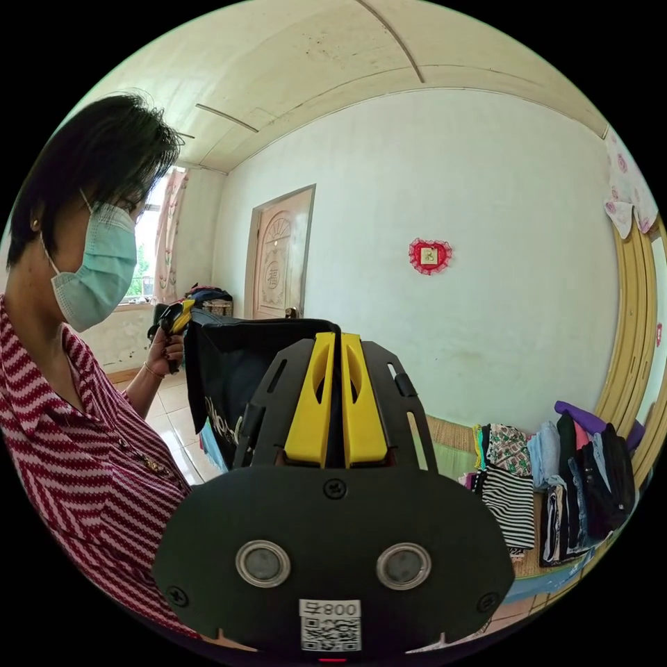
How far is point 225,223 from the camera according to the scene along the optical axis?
2635mm

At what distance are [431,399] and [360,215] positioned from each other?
60.37 inches

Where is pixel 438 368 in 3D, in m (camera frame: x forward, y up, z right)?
(1.236, -0.196, 0.708)

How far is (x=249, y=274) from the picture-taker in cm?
238.1

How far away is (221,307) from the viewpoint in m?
2.474

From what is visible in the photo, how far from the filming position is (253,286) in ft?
8.032

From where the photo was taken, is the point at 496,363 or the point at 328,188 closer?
the point at 496,363

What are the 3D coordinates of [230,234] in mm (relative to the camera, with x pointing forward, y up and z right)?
(2547, 1674, -1683)

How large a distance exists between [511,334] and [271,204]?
2775mm

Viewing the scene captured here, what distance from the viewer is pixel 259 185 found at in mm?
2053

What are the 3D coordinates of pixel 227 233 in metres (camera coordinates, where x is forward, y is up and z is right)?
(2.599, 1.732, -1.775)

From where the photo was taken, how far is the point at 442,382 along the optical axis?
1.226 meters

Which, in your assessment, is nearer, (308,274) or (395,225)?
(395,225)

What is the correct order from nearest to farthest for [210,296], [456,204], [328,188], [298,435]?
[298,435]
[456,204]
[328,188]
[210,296]

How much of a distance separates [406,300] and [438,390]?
2.249ft

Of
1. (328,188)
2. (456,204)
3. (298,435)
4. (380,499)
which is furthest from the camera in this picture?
(328,188)

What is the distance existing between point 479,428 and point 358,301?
4.319ft

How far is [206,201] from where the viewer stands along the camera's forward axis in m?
2.483

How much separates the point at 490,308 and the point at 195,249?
13.378ft

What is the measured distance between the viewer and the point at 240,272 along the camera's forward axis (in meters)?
2.426

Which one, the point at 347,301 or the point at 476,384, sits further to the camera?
the point at 347,301

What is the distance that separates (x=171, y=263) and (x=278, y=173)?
221.5cm

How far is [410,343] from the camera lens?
1329mm
